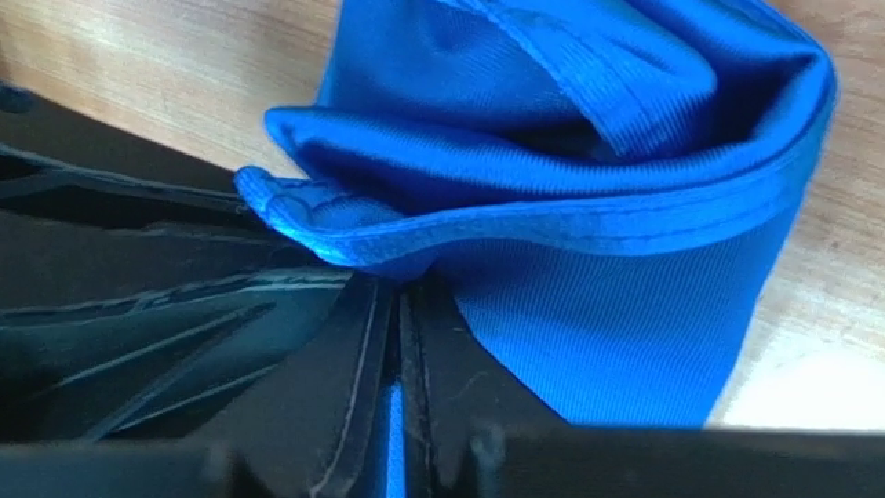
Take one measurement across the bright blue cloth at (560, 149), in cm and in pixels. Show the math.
Actual size ~ 7.7 cm
Edges: (339, 29), (771, 264)
Size in pixels = sqrt((771 - 339)**2 + (264 - 29)**2) = 492 px
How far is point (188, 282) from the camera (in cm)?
13.0
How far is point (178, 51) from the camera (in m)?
0.193
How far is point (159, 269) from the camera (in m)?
0.129
